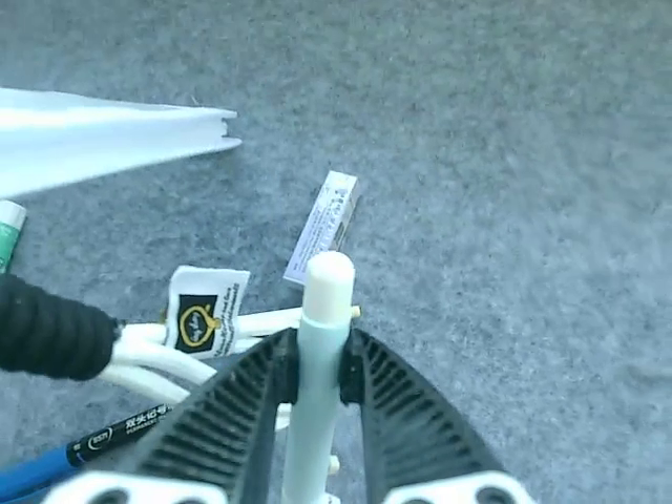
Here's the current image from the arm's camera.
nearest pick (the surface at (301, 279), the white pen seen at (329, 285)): the white pen seen at (329, 285)
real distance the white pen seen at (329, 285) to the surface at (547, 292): 14.5 cm
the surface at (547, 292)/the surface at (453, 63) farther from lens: the surface at (453, 63)
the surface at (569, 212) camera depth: 23.3 cm
